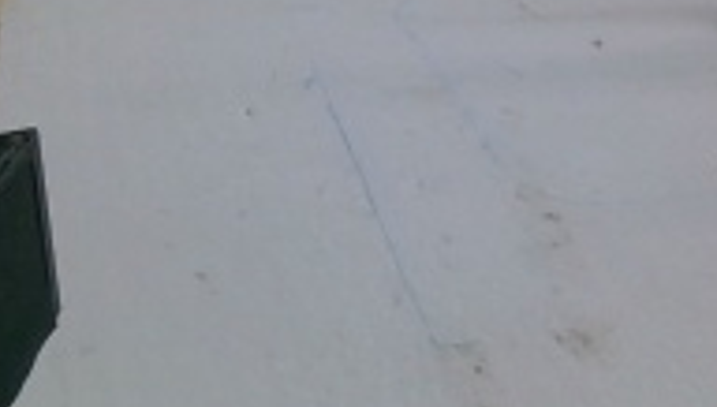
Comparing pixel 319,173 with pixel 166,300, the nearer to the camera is pixel 166,300.
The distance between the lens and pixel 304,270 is 25.4 cm.
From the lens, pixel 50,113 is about 30.5 cm away.
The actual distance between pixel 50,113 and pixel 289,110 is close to 9.1 cm.
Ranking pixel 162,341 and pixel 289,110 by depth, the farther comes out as pixel 289,110.
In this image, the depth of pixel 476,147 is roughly 31.4 cm.
